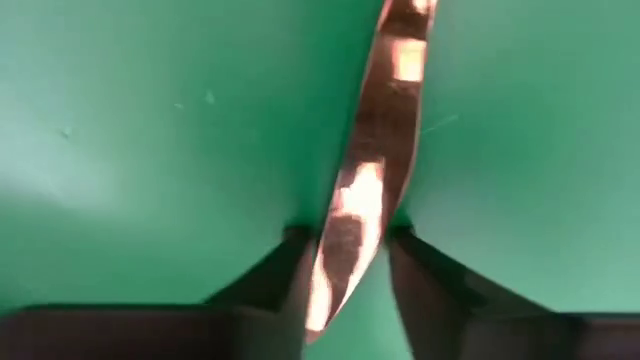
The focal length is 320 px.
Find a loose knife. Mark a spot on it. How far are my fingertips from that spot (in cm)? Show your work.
Where the fingertips would meet: pixel (352, 236), depth ≈ 10.9 cm
Loose knife: pixel (370, 180), depth ≈ 9.3 cm
Forward = object depth - fingertip depth = 9.3 - 10.9 = -1.6 cm
Right of the fingertips ≈ 0.4 cm
Down from the fingertips ≈ -1.9 cm
Total distance = √(forward² + right² + down²) = √((-1.6)² + 0.4² + (-1.9)²) = 2.5 cm
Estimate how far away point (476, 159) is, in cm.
9.2
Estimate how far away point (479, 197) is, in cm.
9.7
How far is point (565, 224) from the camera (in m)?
0.098
